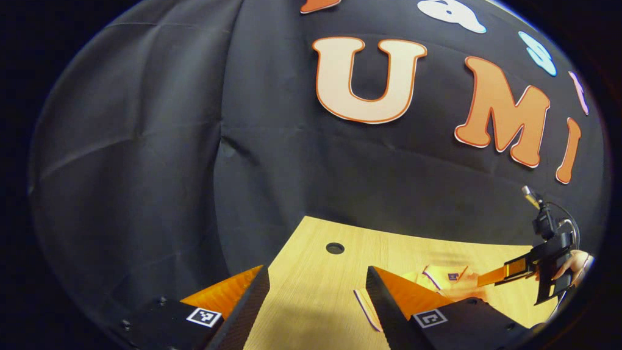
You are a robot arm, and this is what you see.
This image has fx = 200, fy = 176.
<question>please estimate depth for point (272, 92)
[inches] Tell me briefly.</question>
<answer>The camera is 22 inches from point (272, 92).</answer>
<question>what is distance of point (342, 199) to the camera
[inches] Tell me briefly.</question>
<answer>26 inches from the camera.</answer>
<question>Is point (482, 165) nearer the camera than point (275, 297), or is it the reverse? Tell me briefly.</question>
<answer>Closer: point (275, 297)</answer>
<question>Distance of point (172, 186) from the lens, in inches? Tell me briefly.</question>
<answer>17 inches or so.</answer>
<question>Tell me if point (243, 152) is beyond 43 inches from the camera.</question>
<answer>No</answer>
